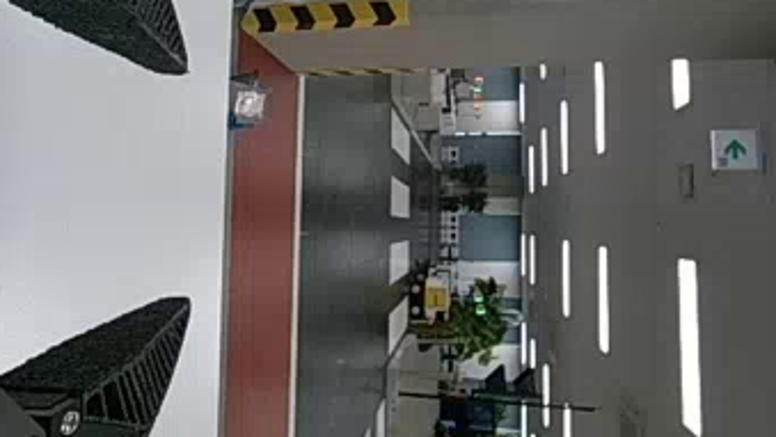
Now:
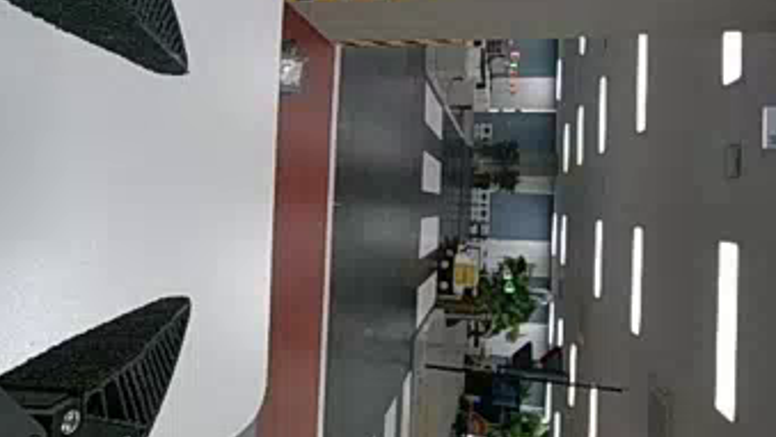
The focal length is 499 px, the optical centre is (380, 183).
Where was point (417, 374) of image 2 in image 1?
[391, 402]
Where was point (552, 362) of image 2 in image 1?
[526, 384]
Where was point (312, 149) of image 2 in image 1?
[277, 179]
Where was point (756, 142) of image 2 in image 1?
[706, 163]
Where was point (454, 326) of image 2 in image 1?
[427, 351]
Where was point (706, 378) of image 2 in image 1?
[672, 395]
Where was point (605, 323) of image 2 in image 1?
[575, 342]
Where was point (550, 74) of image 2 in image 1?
[514, 97]
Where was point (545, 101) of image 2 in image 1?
[510, 124]
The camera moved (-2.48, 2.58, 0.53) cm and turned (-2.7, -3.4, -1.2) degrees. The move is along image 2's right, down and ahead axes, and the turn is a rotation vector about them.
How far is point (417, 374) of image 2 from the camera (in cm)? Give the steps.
Match in image 1: (391, 402)
Lens distortion: small
Corrected for the turn = (391, 402) rotated by (2.7, 3.4, 1.2) degrees = (416, 376)
Parallax in y = 376 - 374 = 2 px, too small to triangulate
Depth: about 646.7 cm
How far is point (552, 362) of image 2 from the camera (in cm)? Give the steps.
Match in image 1: (526, 384)
Lens distortion: small
Corrected for the turn = (526, 384) rotated by (2.7, 3.4, 1.2) degrees = (552, 364)
Parallax in y = 364 - 362 = 2 px, too small to triangulate
Depth: about 646.2 cm
